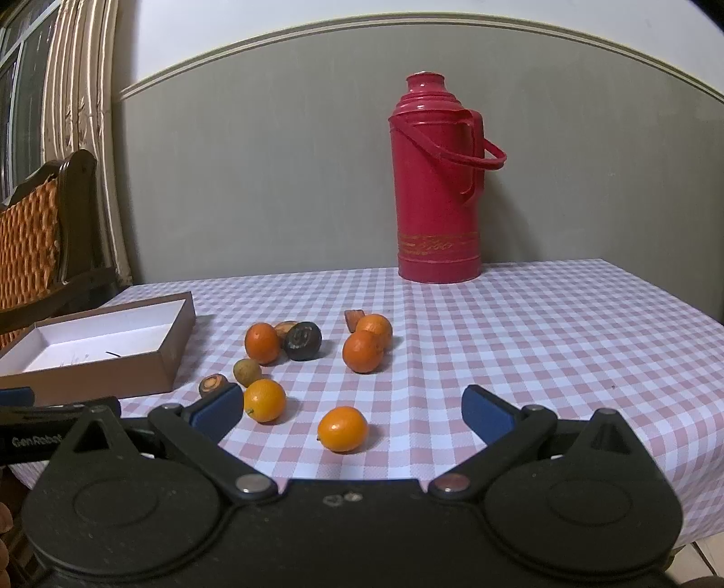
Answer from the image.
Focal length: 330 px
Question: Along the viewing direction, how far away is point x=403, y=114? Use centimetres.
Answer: Roughly 46.7 centimetres.

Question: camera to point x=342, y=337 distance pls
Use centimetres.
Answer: 37.8 centimetres or so.

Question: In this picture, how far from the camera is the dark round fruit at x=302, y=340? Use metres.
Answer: Estimated at 0.330 metres.

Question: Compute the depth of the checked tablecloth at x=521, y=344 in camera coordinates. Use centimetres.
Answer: Maybe 31.8 centimetres.

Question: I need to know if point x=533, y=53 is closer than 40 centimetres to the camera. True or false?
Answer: False

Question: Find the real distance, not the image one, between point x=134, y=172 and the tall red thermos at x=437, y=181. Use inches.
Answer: Roughly 28.8 inches.

